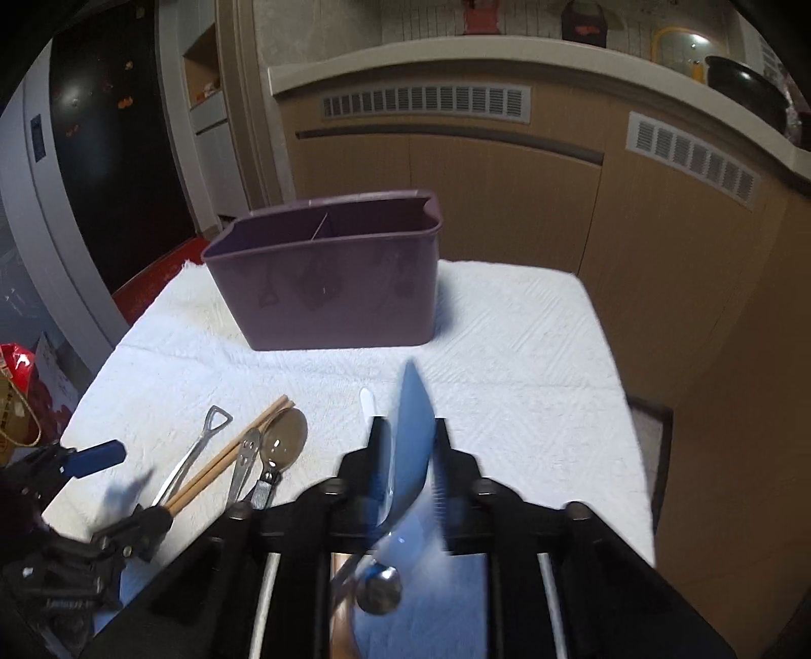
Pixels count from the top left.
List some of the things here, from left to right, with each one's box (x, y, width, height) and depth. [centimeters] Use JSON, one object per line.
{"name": "wooden chopstick", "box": [164, 395, 130, 122], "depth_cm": 18.8}
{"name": "purple plastic utensil holder", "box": [203, 191, 239, 160], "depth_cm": 21.2}
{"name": "metal spoon", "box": [251, 408, 57, 101], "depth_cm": 20.4}
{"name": "white plastic utensil", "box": [359, 387, 18, 39], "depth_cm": 23.0}

